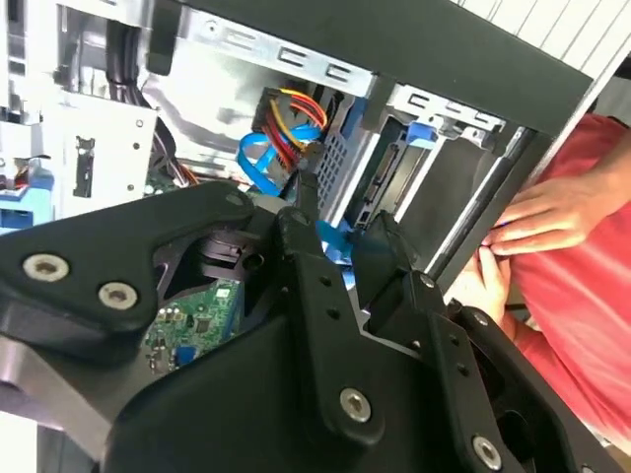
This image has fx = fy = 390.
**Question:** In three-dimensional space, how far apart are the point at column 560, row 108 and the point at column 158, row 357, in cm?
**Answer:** 45.5 cm.

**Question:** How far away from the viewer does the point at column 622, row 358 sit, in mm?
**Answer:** 627 mm.

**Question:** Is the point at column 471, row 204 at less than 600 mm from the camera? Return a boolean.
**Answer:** True

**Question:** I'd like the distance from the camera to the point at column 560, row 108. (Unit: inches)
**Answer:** 8.7 in.

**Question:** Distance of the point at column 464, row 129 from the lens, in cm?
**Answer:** 22.5 cm.

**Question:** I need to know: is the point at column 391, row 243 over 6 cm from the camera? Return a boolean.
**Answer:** True

